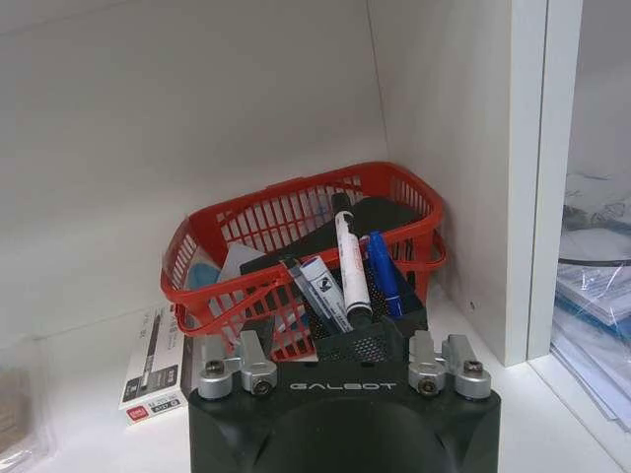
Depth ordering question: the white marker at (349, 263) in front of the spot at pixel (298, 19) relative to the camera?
yes
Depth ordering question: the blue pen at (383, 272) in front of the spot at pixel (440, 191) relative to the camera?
yes
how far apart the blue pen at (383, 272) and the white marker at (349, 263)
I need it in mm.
26 mm
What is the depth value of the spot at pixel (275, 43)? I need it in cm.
38.8 cm
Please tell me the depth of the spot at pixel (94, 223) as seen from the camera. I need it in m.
0.445 m
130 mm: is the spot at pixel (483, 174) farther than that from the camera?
yes
